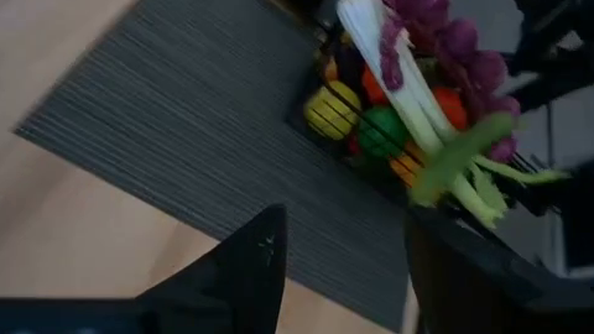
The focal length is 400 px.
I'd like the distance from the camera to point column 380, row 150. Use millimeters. Roughly 492 millimeters from the viewpoint.
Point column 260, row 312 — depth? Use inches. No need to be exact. Estimated at 3 inches.
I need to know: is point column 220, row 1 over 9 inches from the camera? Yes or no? Yes
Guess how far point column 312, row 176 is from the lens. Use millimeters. 527 millimeters, roughly.
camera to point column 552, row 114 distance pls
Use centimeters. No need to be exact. It's roughly 309 centimeters from the lens.
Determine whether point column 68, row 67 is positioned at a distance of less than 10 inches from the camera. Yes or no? No
